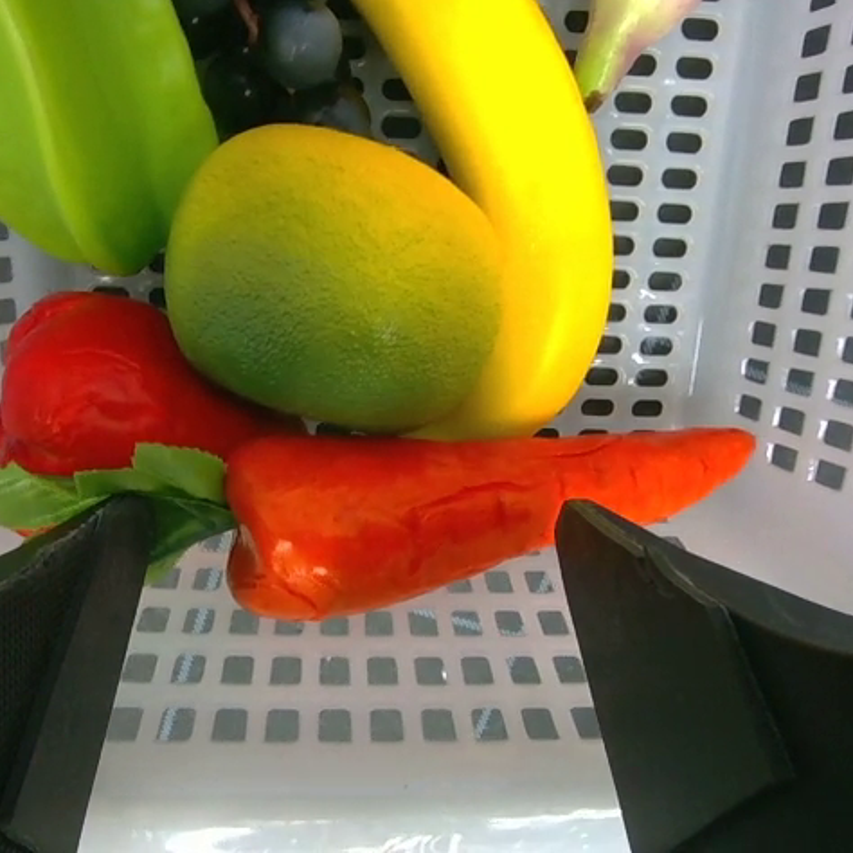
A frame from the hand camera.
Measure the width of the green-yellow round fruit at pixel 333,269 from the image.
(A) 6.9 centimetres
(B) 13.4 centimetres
A

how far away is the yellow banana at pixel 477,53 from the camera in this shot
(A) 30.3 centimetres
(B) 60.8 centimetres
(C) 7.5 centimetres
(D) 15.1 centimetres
D

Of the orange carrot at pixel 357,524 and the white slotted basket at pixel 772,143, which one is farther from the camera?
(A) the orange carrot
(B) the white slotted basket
B

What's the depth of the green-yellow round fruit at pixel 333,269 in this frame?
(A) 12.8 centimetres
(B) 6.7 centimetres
A

